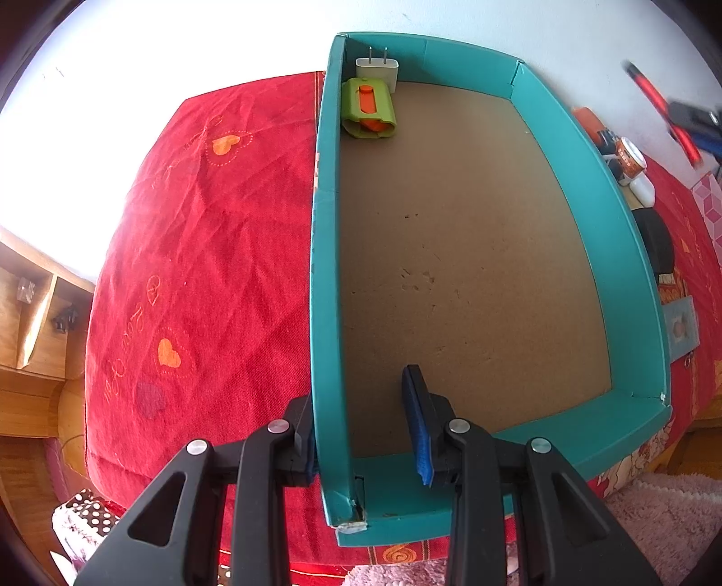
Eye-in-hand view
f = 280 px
(1) Give me the range from the camera to the white plug at (377, 69). Tell me briefly.
Solution: Roughly 18.2 cm.
(2) Give me the range from the camera to the spot at pixel (321, 422). Tell me briefly.
Solution: Roughly 8.0 cm.
(3) Give me the range from the camera to the green case at (367, 107). Tell me briefly.
Solution: Roughly 17.9 cm.
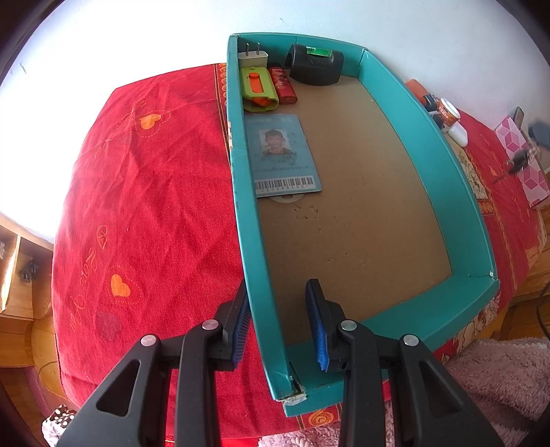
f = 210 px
(4) Give me the range from the camera to the ID card at (285, 155). Tell me briefly.
Solution: Roughly 15.2 cm.
(5) Give me the range from the camera to the spot at pixel (302, 248). Tell me briefly.
Solution: Roughly 13.2 cm.
(6) Give me the range from the camera to the red lighter at (283, 84). Tell me briefly.
Solution: Roughly 16.7 cm.
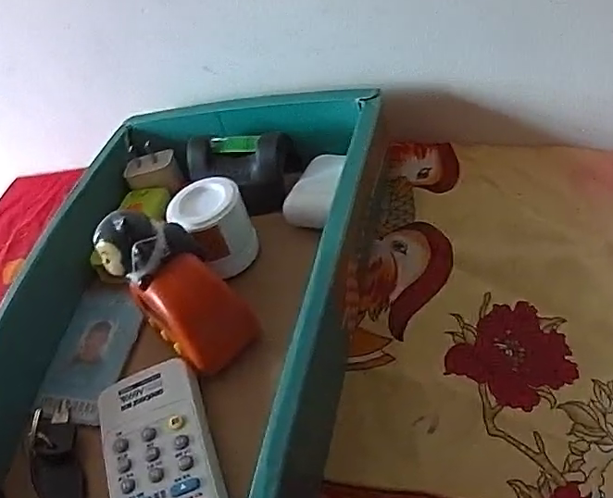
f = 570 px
(7) Give me the range from the camera to the spot at pixel (256, 162). Tell me briefly.
Solution: Roughly 34.2 cm.
(8) Give me the range from the camera to the spot at pixel (22, 348). Tell me briefly.
Solution: Roughly 30.1 cm.
(9) Give me the range from the camera to the spot at pixel (259, 109). Tell me briefly.
Solution: Roughly 35.8 cm.
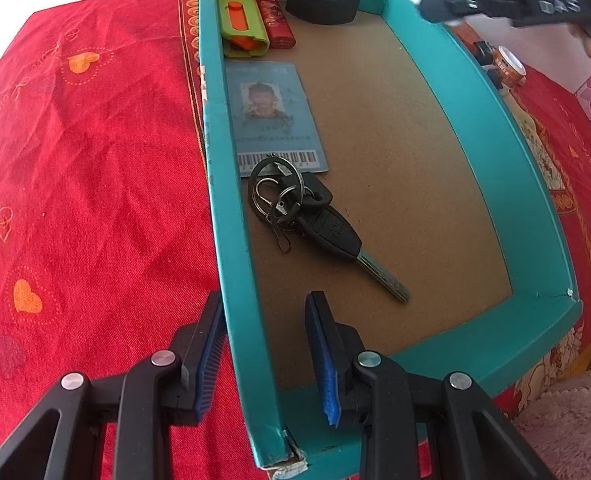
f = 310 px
(10) Give me the range from the camera to the ID card at (271, 116). Tell me briefly.
Solution: Roughly 17.5 cm.
(11) Give me the range from the camera to the spot at pixel (341, 236). Tell me briefly.
Solution: Roughly 15.1 cm.
(12) Give me the range from the camera to the spot at pixel (301, 133). Tell me briefly.
Solution: Roughly 17.6 cm.
